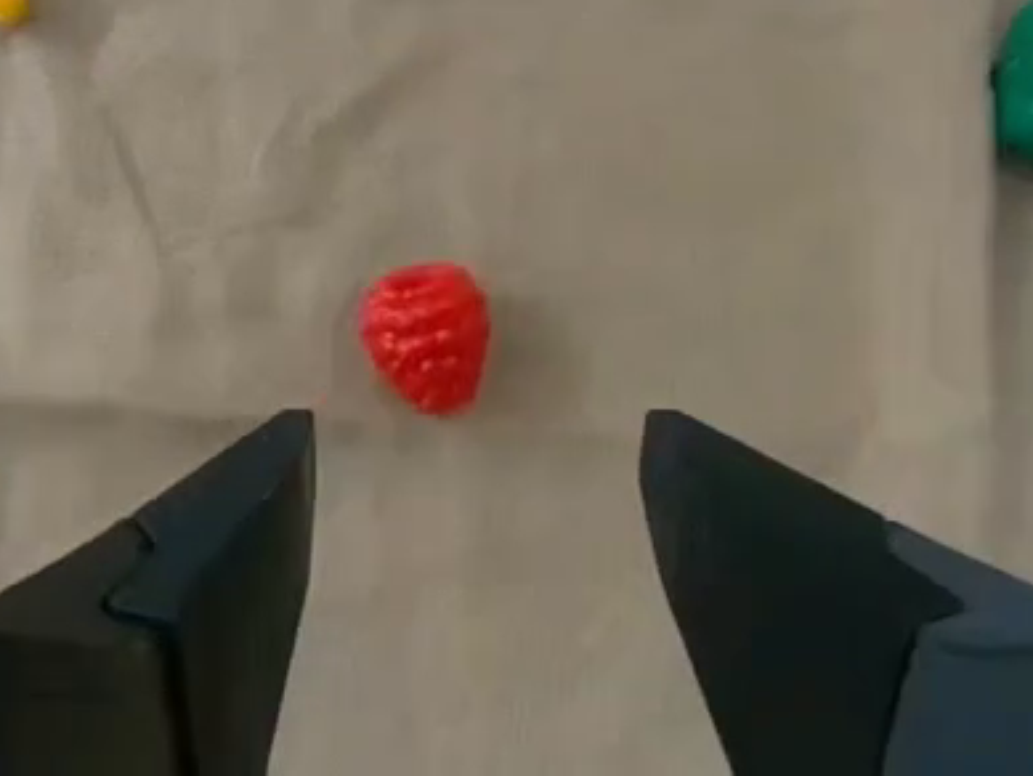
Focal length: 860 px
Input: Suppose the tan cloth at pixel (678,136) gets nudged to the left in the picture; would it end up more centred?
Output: yes
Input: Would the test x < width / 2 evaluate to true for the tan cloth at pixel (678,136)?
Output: no
